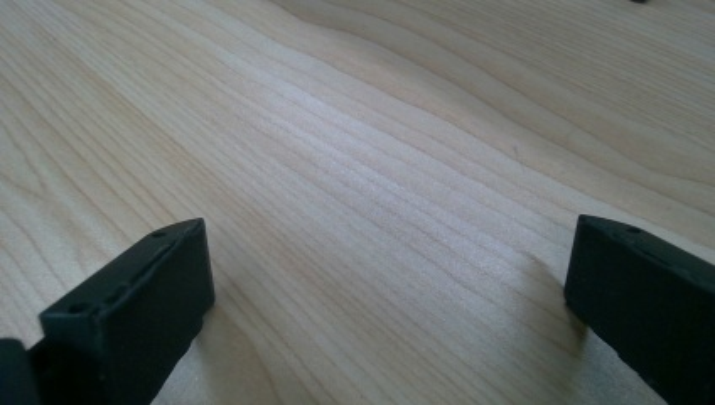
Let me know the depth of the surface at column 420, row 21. 145 millimetres.
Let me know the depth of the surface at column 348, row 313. 94 millimetres.
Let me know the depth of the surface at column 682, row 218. 106 millimetres.
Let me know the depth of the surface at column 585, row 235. 77 millimetres.
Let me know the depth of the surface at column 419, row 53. 137 millimetres.
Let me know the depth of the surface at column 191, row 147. 117 millimetres.
